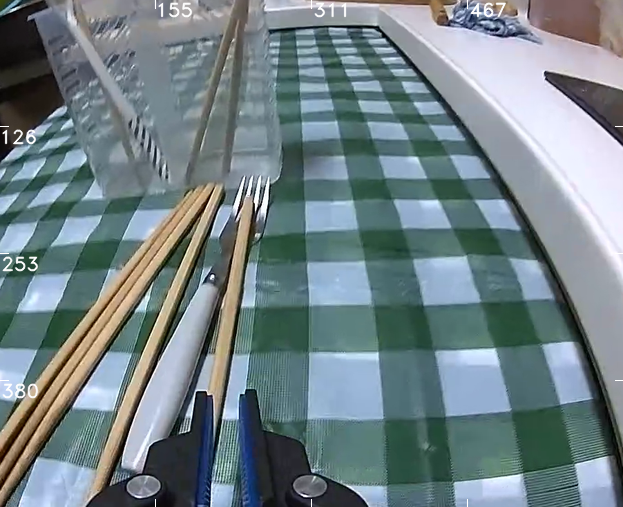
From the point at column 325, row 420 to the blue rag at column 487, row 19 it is 56 centimetres.
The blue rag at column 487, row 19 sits 48 centimetres from the camera.
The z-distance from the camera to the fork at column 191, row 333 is 18 centimetres.
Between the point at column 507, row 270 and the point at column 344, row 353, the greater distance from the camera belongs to the point at column 507, row 270.
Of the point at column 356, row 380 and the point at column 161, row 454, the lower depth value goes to the point at column 161, row 454.
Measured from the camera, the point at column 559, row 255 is 19 centimetres away.
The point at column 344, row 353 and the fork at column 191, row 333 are 7 centimetres apart.
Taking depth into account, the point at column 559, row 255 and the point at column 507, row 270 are 3 centimetres apart.
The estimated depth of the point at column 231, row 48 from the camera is 23 centimetres.
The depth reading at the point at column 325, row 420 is 16 centimetres.
